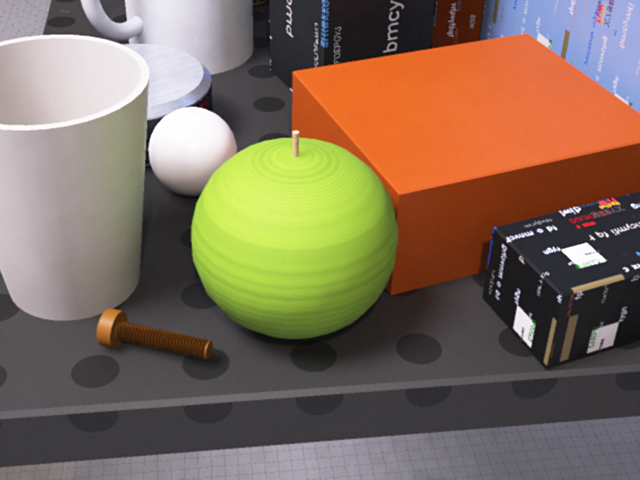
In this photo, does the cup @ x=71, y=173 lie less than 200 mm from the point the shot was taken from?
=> nope
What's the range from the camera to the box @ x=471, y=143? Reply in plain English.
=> Looks like 421 mm.
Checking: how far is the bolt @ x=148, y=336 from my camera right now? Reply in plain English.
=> Depth: 380 mm.
